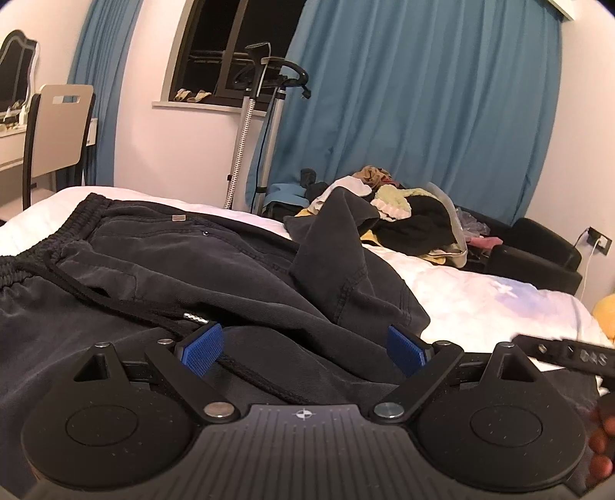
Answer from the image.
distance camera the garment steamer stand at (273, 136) Around 1089 mm.
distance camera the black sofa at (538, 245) Around 1228 mm.
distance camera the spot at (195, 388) Around 68 mm.
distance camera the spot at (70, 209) Around 386 mm.
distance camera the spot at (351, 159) Around 1419 mm.
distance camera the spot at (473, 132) Around 1301 mm.
